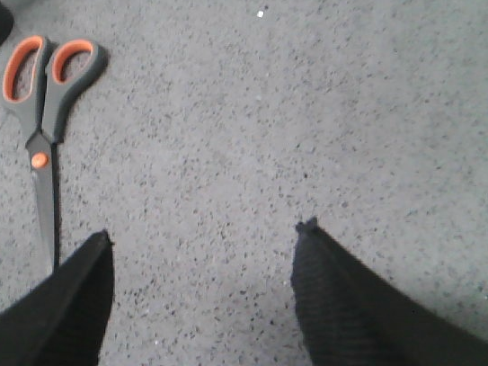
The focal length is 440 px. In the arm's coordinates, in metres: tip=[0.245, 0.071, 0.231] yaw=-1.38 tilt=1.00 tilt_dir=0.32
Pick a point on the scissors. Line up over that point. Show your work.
Scissors: pixel (42, 110)
Spot straight below the gripper: (262, 348)
Offset right in the picture ≈ -0.137 m
Offset up in the picture ≈ 0.161 m
Picture right, in the arm's axes = (cos(yaw), sin(yaw)) = (cos(-1.38), sin(-1.38)) = (0.190, -0.982)
Picture up, in the arm's axes = (-sin(yaw), cos(yaw)) = (0.982, 0.190)
Move = offset right × picture right + offset up × picture up = -0.137 × (0.190, -0.982) + 0.161 × (0.982, 0.190) = (0.132, 0.165) m
New position = tip + move = (0.245, 0.071) + (0.132, 0.165) = (0.377, 0.236) m
Distance to move = √(0.132² + 0.165²) = 0.211 m
Lined up before the move (within 0.02 m)? 0.211 ≥ 0.02, so no
